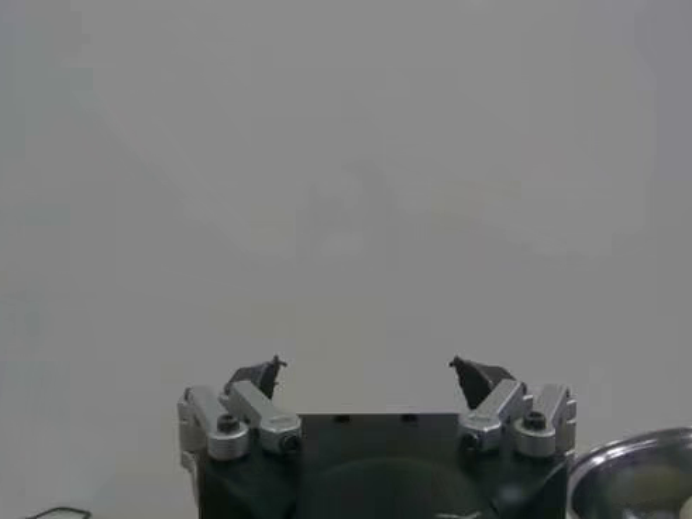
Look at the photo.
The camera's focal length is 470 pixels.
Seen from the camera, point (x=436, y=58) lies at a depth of 56.5 cm.
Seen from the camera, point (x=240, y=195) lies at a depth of 57.0 cm.
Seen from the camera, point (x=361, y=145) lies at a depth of 56.9 cm.
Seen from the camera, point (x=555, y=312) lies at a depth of 59.7 cm.
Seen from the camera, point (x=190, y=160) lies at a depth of 56.5 cm.
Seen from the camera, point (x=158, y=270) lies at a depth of 57.6 cm.
